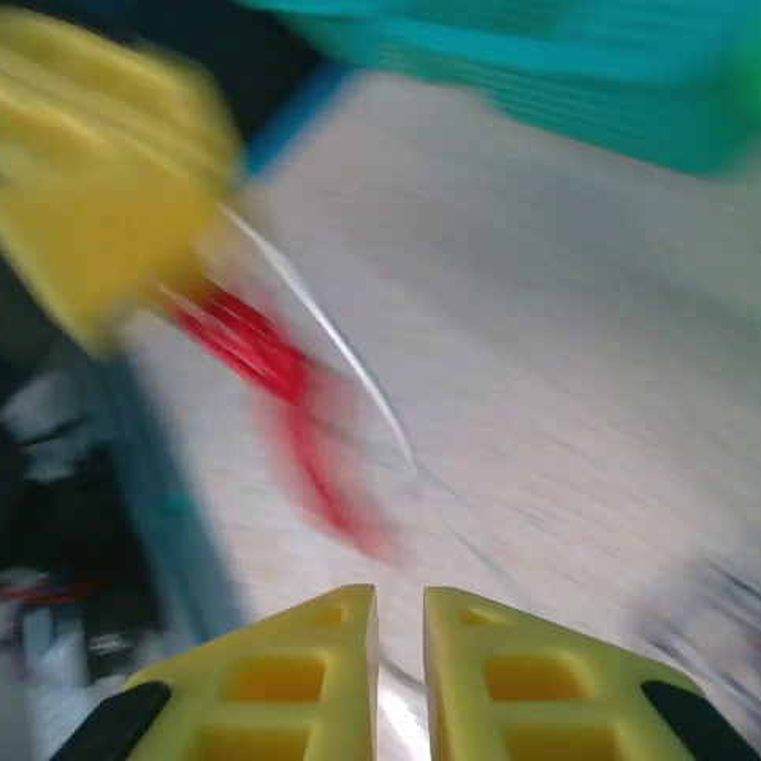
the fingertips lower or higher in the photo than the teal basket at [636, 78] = lower
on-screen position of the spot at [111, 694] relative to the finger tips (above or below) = below
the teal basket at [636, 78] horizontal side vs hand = right
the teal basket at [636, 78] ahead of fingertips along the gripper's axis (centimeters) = 20
